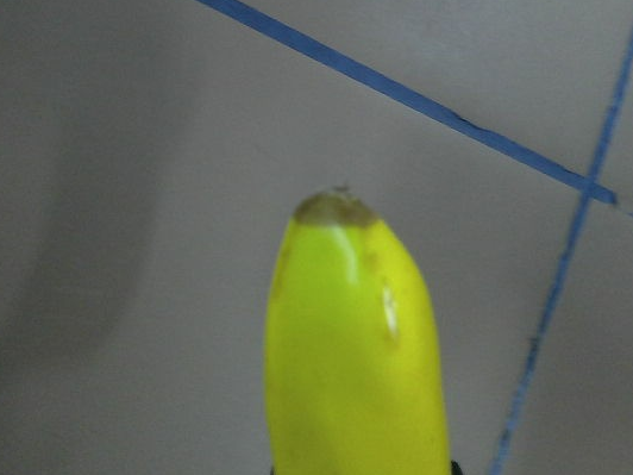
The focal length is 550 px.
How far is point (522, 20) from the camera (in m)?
0.35
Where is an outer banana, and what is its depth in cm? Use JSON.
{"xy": [355, 398], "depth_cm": 14.2}
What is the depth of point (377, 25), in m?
0.32
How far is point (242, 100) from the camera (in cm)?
29.8
